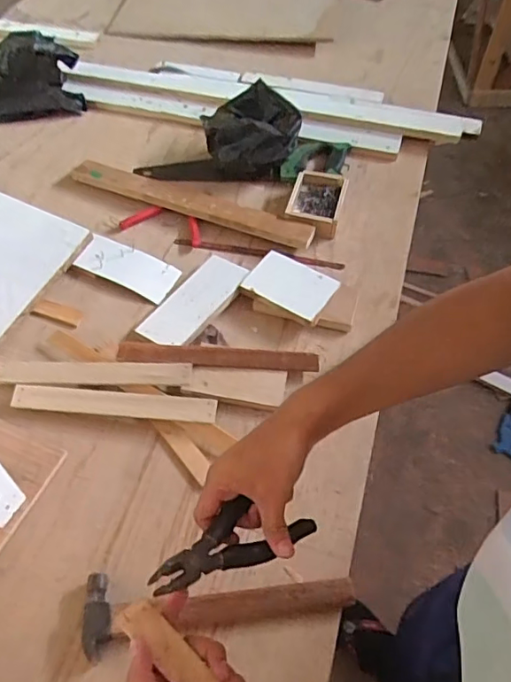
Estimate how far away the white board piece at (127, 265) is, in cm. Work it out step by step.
Edges: (83, 248), (171, 290)
Real size across the view ≈ 16.6 cm
Apparent size = √((171 - 83)² + (290 - 248)²) = 98 px
Focal length ≈ 540 px
Depth = focal length · real size / apparent size = 540 · 16.6 / 98 = 91.5 cm
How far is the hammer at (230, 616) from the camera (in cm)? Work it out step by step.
Edges: (80, 636), (350, 581)
Real size across the view ≈ 30.8 cm
Apparent size = √((350 - 80)² + (636 - 581)²) = 276 px
Depth = focal length · real size / apparent size = 540 · 30.8 / 276 = 60.3 cm
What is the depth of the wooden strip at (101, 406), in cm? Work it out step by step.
Edges: (11, 397), (216, 412)
Real size across the view ≈ 28.9 cm
Apparent size = √((216 - 11)² + (412 - 397)²) = 206 px
Depth = focal length · real size / apparent size = 540 · 28.9 / 206 = 75.8 cm
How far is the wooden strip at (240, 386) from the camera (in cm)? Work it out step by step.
Edges: (180, 387), (285, 394)
Real size across the view ≈ 15.4 cm
Apparent size = √((285 - 180)² + (394 - 387)²) = 105 px
Depth = focal length · real size / apparent size = 540 · 15.4 / 105 = 79.2 cm
